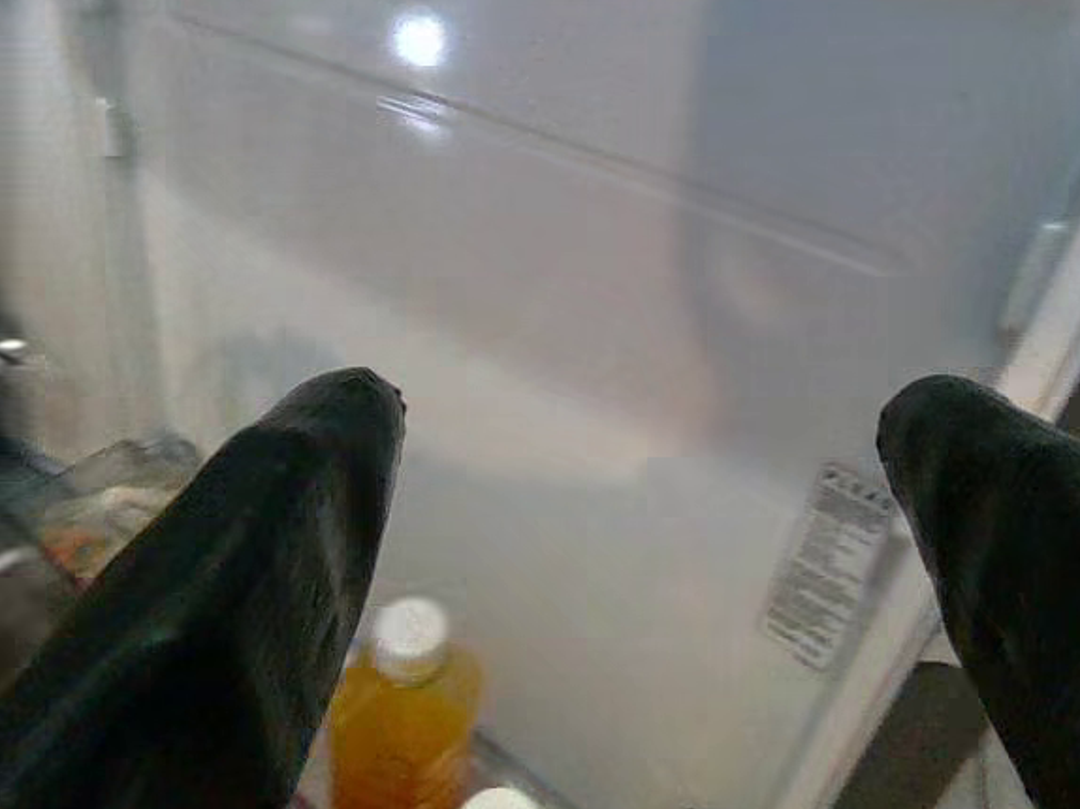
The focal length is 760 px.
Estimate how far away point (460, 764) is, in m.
0.323
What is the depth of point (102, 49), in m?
0.410
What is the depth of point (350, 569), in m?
0.080
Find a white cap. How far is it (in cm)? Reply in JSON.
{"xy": [412, 625], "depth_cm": 29.8}
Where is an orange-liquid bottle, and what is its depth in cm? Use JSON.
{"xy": [405, 704], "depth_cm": 29.9}
